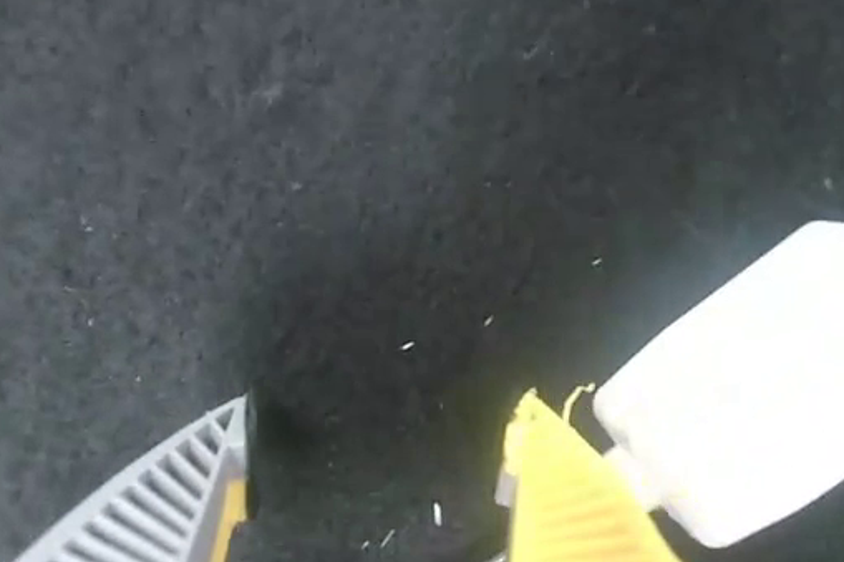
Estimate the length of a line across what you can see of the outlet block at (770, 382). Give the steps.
True size ≈ 3.3 cm
Opposite edges: (707, 297), (843, 480)
Apparent size = √((843 - 707)² + (480 - 297)²) = 228 px
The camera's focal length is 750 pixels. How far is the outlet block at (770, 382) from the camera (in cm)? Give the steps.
Distance from the camera = focal length × true size / apparent size = 750 × 3.3 / 228 = 10.9 cm
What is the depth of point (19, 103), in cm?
11.5
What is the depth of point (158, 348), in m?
0.125
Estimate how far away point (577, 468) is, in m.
0.105
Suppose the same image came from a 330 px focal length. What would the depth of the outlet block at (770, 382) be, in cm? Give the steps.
Distance from the camera = focal length × true size / apparent size = 330 × 3.3 / 228 = 4.8 cm
